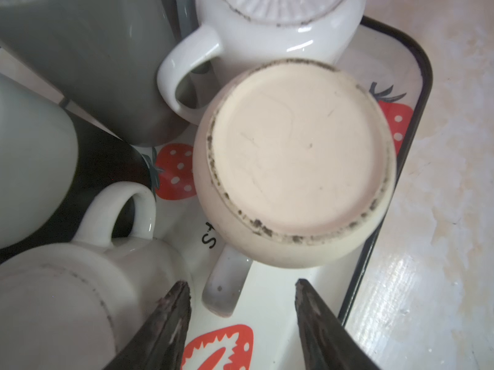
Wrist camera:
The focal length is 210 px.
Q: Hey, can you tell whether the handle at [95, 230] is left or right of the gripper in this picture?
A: left
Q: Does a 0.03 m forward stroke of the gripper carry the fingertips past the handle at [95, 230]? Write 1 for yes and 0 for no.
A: 1
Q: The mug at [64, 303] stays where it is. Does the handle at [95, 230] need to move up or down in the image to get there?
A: down
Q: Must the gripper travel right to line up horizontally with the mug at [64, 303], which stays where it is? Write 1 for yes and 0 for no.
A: 0
